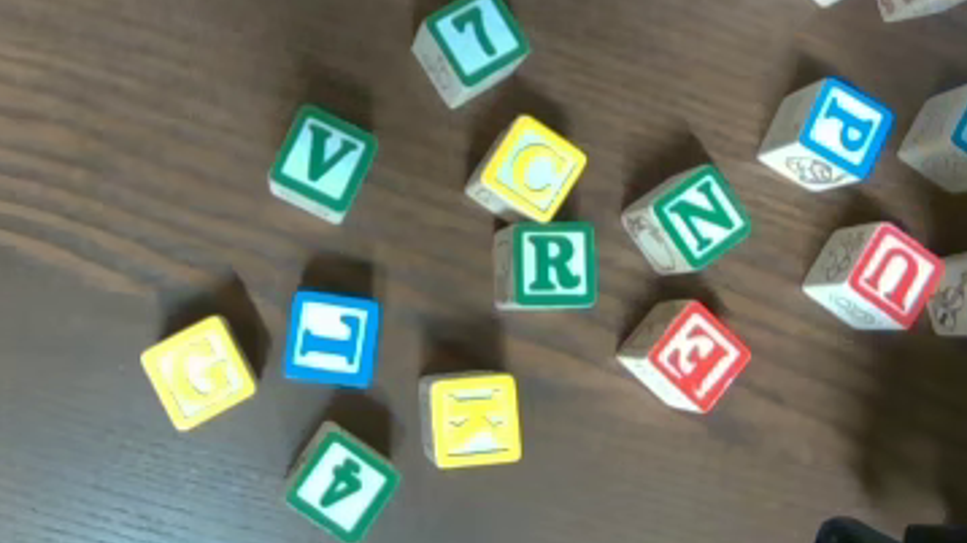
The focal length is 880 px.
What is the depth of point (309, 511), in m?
0.30
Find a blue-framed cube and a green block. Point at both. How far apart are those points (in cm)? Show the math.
Blue-framed cube: at (336, 322), depth ~ 30.4 cm
Green block: at (341, 490), depth ~ 30.0 cm
Gap across the image ~ 5.7 cm
Depth gap = 30.4 - 30.0 = 0.4 cm
Total distance = sqrt(gap across the image**2 + depth gap**2) = sqrt(5.7**2 + 0.4**2) = 5.7 cm
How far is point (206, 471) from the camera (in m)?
0.33
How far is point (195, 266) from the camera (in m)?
0.33
